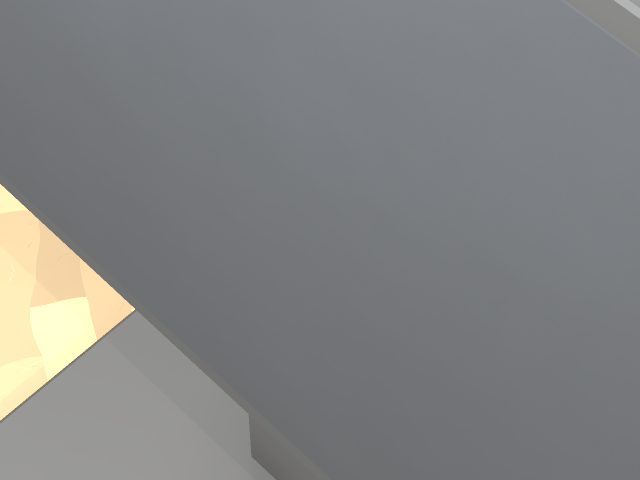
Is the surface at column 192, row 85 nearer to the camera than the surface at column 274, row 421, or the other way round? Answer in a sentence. I'd say the surface at column 192, row 85.
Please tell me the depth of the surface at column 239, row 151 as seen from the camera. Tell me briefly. 17.1 inches, roughly.
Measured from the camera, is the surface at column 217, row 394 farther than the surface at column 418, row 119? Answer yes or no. yes
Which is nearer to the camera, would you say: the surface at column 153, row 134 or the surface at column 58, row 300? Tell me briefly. the surface at column 153, row 134
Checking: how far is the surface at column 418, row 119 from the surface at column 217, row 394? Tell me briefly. Straight line: 12.8 inches.
